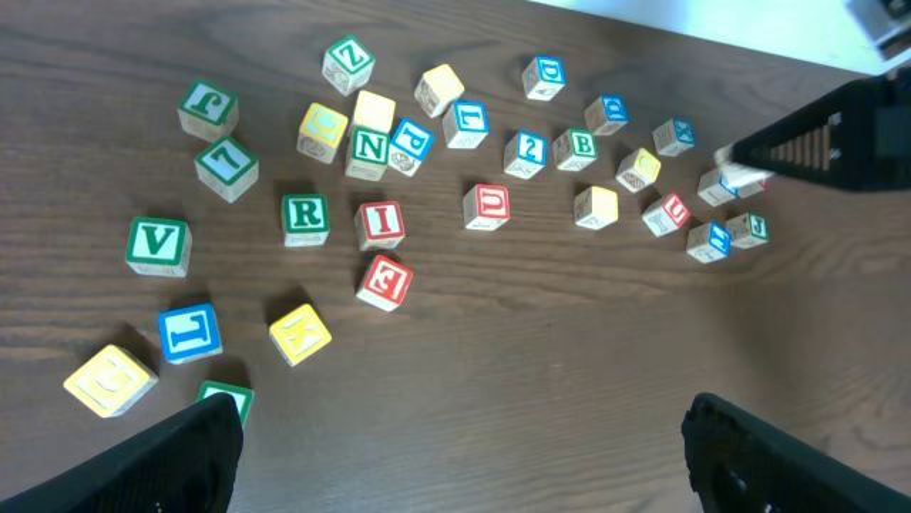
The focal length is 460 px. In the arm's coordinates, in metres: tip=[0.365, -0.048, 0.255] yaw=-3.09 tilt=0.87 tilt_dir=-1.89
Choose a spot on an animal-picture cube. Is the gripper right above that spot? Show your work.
Animal-picture cube: pixel (207, 111)
Where the gripper would land: (309, 417)
Error right in the image: about -0.096 m
Error up in the image: about 0.202 m
Image right, in the arm's axes = (cos(yaw), sin(yaw)) = (cos(-3.09), sin(-3.09)) = (-0.999, -0.052)
Image up, in the arm's axes = (-sin(yaw), cos(yaw)) = (0.052, -0.999)
Move = error right * image right + error up * image up = -0.096 * (-0.999, -0.052) + 0.202 * (0.052, -0.999) = (0.106, -0.197) m
Goal = tip + move = (0.365, -0.048) + (0.106, -0.197) = (0.471, -0.245) m
Length of the move = sqrt(0.106^2 + (-0.197)^2) = 0.224 m
Lined up (within 0.02 m)? 0.224 >= 0.02, so no
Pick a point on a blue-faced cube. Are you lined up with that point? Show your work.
Blue-faced cube: pixel (188, 325)
Where the gripper would land: (309, 417)
Error right in the image: about -0.081 m
Error up in the image: about 0.052 m
Image right, in the arm's axes = (cos(yaw), sin(yaw)) = (cos(-3.09), sin(-3.09)) = (-0.999, -0.052)
Image up, in the arm's axes = (-sin(yaw), cos(yaw)) = (0.052, -0.999)
Move = error right * image right + error up * image up = -0.081 * (-0.999, -0.052) + 0.052 * (0.052, -0.999) = (0.084, -0.048) m
Goal = tip + move = (0.365, -0.048) + (0.084, -0.048) = (0.449, -0.096) m
Length of the move = sqrt(0.084^2 + (-0.048)^2) = 0.097 m
Lined up (within 0.02 m)? 0.097 >= 0.02, so no
